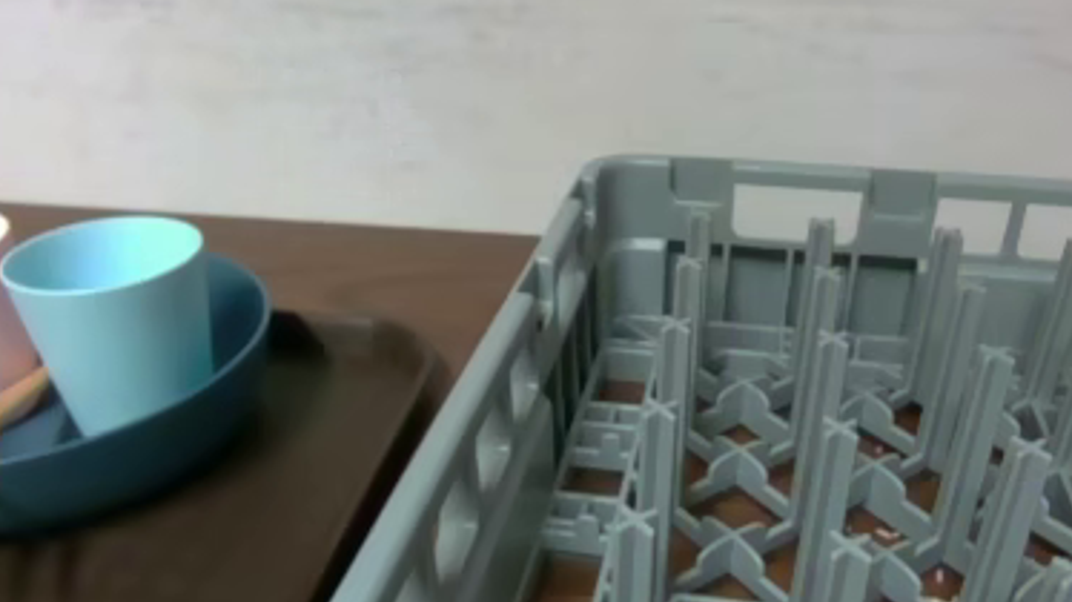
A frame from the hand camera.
> What is the direct line distance between the grey rack at (901, 511) and the blue plate at (47, 477)?
12.6in or so.
> I'm curious how wide the light blue cup at (136, 359) is.
I'd put it at 2.7in.
